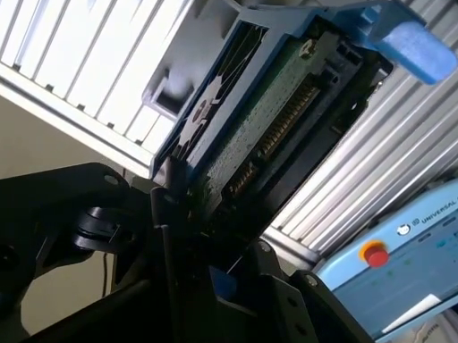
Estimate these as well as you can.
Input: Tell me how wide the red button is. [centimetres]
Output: 2.9 centimeters
